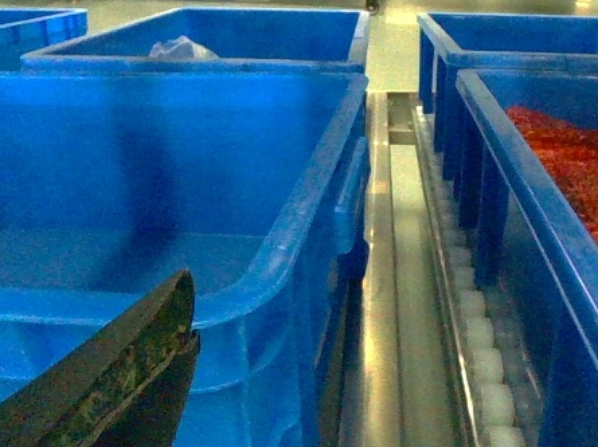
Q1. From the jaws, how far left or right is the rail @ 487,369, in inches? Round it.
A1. Right: 3 in

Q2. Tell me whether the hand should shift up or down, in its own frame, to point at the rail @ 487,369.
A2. Down

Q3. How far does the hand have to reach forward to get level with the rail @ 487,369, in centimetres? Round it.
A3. 19 cm

